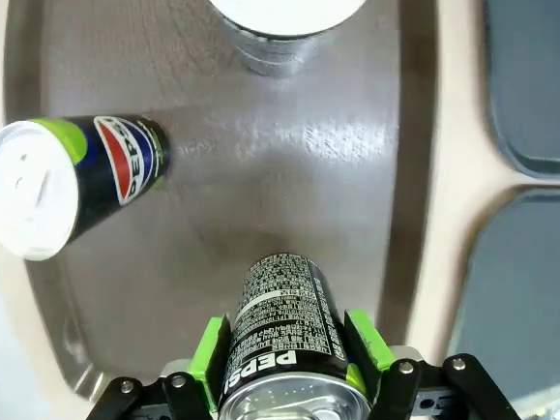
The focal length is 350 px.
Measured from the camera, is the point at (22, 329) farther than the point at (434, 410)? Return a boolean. True
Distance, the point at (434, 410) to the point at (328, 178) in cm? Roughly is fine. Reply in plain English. Straight-line distance, the point at (434, 410) to the point at (328, 178): 16 cm.
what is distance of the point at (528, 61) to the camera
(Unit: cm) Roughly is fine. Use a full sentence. The distance between the lens and the point at (528, 61) is 20 cm.
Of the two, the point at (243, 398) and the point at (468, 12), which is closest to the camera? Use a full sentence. Out of the point at (243, 398) and the point at (468, 12), closest to the camera is the point at (243, 398).
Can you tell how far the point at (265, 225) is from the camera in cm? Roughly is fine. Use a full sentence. The point at (265, 225) appears at a camera distance of 23 cm.
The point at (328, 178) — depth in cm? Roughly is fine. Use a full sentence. From the lens, the point at (328, 178) is about 22 cm away.
